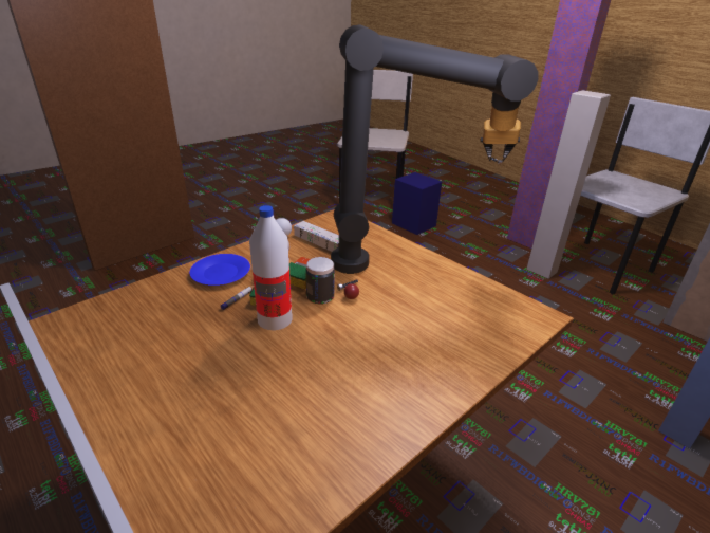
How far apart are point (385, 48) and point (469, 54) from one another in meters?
0.198

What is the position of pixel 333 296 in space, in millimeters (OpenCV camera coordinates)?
(-60, 82, 1256)

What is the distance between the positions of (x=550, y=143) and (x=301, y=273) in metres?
1.818

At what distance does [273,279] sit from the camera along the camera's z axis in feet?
3.510

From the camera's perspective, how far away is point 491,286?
1345 mm

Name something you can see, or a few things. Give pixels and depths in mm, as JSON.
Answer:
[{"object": "plate", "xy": [220, 269], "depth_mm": 1374}, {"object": "bottle", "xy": [271, 272], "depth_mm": 1058}, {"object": "jar", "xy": [320, 280], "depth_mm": 1200}, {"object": "box", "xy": [317, 236], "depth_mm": 1502}]

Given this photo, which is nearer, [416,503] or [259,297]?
[259,297]

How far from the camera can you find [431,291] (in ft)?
4.308

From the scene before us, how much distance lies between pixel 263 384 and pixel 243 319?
0.237 m

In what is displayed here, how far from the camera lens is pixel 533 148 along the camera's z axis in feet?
8.500

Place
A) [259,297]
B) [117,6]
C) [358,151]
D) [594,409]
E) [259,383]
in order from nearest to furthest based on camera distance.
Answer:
[259,383]
[259,297]
[358,151]
[594,409]
[117,6]

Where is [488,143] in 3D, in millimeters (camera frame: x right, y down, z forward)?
(356, -329, 1260)

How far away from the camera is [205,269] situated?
53.96 inches

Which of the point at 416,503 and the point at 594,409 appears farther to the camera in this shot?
the point at 594,409

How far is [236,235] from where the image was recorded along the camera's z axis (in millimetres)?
2871

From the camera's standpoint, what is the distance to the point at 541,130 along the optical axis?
2.523 metres

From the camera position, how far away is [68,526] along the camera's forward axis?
131.8 cm

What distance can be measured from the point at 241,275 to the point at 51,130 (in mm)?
1461
